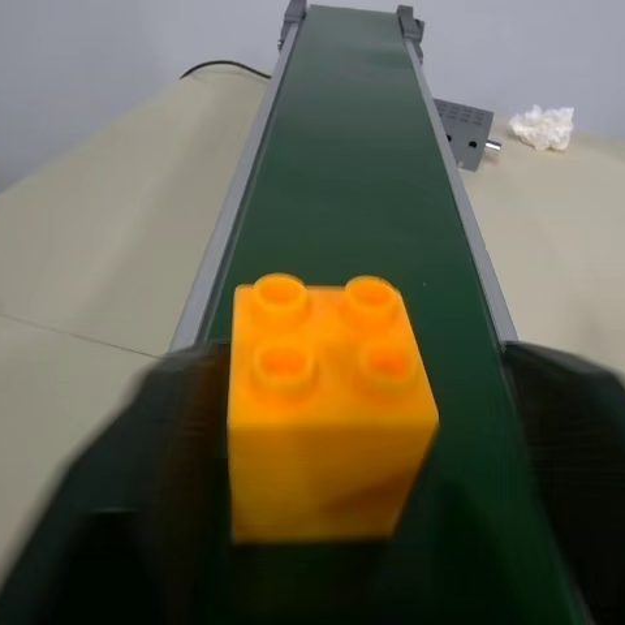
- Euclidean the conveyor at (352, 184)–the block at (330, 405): 12.9 centimeters.
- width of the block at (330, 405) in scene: 3.2 centimeters.
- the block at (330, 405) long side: 4.6 centimeters.
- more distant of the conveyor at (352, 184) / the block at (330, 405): The conveyor.
